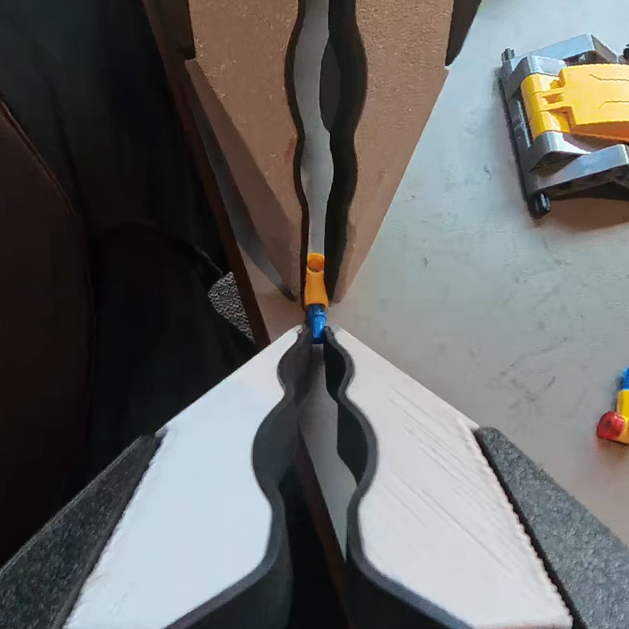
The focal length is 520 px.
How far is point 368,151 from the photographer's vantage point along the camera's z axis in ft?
0.451

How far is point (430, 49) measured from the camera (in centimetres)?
13.4

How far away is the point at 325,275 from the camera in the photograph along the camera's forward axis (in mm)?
157

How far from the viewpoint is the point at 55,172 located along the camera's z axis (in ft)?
0.917

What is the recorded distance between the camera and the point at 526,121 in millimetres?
191

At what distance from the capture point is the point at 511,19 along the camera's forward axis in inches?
8.79

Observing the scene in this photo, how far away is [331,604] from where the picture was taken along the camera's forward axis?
0.133 m

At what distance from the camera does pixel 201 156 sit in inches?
7.06

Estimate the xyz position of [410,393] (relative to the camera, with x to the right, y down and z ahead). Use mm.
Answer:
(20, 17, 106)

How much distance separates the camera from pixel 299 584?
14.0 cm
